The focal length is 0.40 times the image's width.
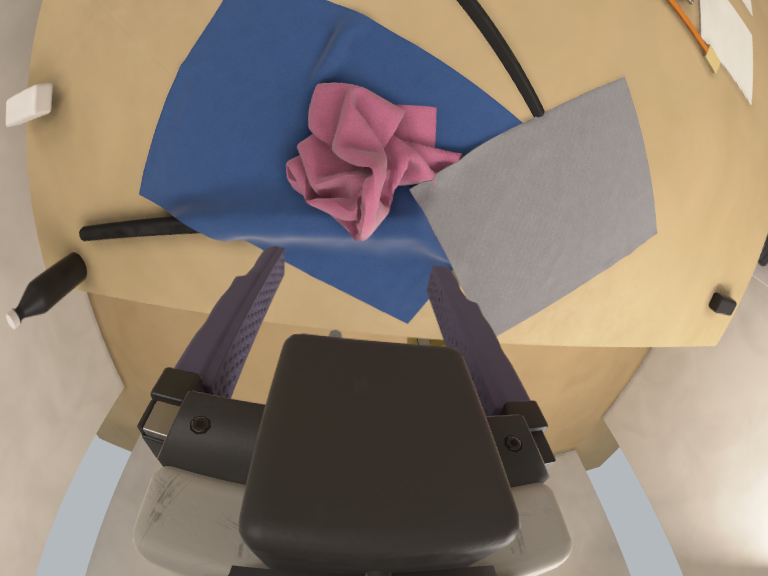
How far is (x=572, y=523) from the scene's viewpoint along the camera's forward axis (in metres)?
1.65

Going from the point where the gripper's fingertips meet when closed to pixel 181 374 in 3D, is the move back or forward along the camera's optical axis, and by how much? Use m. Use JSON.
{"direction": "back", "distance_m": 0.100}

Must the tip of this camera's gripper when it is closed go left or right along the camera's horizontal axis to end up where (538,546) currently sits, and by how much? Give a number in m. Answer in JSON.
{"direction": "right", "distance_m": 0.042}

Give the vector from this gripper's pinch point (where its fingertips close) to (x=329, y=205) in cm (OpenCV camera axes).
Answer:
(-5.0, -8.8, 18.5)

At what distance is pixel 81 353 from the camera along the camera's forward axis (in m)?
1.16

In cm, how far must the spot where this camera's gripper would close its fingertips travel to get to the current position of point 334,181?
21.3

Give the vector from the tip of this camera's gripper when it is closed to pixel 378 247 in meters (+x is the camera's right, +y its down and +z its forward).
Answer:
(0.006, -0.050, 0.284)

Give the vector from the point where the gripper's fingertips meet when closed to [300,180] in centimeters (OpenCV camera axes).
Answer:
(-9.2, -12.7, 19.7)

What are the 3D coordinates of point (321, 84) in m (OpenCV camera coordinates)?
(-0.081, -0.263, 0.332)

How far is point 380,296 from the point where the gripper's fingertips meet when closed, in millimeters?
341

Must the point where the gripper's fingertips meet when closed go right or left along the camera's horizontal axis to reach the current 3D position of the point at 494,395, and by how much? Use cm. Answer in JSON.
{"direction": "right", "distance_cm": 4.9}

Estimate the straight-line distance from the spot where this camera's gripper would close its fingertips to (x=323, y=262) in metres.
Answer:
0.32

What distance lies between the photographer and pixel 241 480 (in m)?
0.04

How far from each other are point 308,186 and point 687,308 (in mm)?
1049

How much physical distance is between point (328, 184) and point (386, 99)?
14.7cm

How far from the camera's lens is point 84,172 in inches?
13.57

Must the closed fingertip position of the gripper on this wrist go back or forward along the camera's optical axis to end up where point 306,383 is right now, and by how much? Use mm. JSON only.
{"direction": "back", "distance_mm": 128}

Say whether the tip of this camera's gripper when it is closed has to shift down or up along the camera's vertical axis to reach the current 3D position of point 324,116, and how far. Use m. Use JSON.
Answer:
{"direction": "up", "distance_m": 0.209}

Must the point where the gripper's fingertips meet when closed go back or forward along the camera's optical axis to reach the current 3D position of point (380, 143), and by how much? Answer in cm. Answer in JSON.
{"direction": "forward", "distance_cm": 16.8}

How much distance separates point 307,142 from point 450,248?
0.848ft
